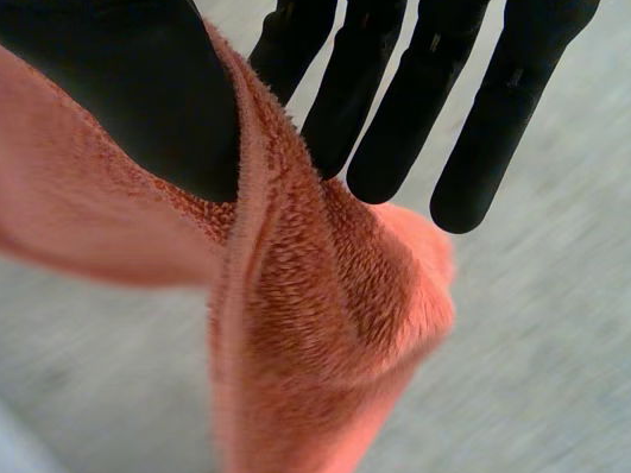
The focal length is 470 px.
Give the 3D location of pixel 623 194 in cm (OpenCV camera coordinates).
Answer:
(35.3, -4.8, 53.2)

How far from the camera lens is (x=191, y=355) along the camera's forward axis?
0.53 metres

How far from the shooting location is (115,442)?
53.4cm

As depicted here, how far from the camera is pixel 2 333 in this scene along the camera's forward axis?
550 mm

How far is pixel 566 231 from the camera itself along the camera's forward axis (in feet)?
1.76

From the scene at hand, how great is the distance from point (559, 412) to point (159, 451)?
1.483 feet

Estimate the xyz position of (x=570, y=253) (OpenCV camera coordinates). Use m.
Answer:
(0.293, 0.020, 0.535)

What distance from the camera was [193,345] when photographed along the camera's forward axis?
534 millimetres

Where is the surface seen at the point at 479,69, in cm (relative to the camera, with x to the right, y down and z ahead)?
(19.5, -19.8, 54.7)

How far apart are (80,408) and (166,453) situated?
0.11 metres

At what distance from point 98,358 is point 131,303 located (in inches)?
2.87

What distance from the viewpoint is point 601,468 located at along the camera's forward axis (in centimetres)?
53.3

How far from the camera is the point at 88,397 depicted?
53.9 cm

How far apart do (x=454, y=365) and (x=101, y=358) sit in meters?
0.41

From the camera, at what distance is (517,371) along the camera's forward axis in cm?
54.0

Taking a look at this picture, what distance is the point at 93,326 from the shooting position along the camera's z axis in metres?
0.54

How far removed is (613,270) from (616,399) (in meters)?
0.15

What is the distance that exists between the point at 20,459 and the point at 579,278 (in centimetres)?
65.0
